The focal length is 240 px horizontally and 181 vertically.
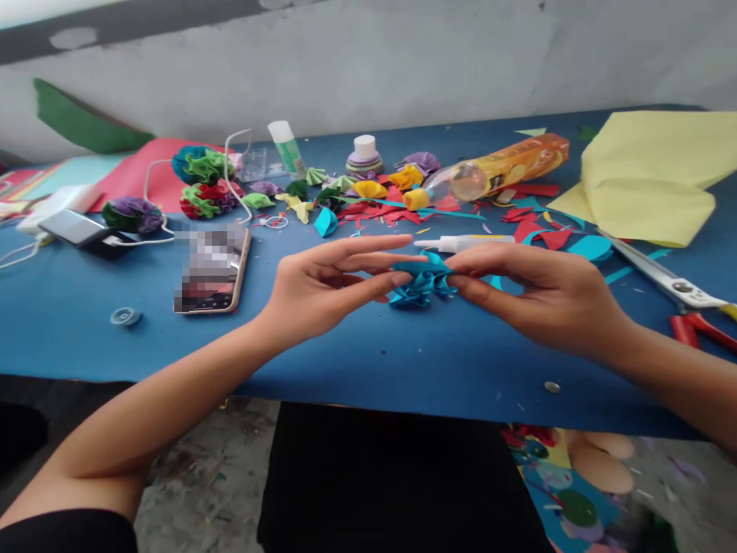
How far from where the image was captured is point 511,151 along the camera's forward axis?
12.06 inches

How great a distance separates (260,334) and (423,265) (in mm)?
122

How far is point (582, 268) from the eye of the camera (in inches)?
5.41

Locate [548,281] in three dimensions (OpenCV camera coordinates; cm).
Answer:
(9.5, 0.4, 14.2)

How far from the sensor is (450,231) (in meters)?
0.317

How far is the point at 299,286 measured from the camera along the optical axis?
149 mm

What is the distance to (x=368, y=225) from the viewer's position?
0.329 metres

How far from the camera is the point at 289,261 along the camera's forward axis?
149 millimetres

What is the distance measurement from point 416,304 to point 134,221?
419 mm

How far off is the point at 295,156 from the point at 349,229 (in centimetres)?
17.0

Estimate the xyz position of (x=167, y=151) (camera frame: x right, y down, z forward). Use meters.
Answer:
(-0.404, -0.330, 0.443)

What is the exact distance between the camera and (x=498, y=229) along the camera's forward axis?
31.5 cm

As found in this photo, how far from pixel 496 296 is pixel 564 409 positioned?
150 millimetres

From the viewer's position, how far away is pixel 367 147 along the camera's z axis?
0.360m

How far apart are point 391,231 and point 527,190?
0.641 ft

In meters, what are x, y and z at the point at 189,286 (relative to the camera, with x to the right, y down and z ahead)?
(-0.212, 0.016, 0.266)

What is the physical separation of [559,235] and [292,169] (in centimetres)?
37.6

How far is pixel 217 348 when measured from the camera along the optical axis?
161 millimetres
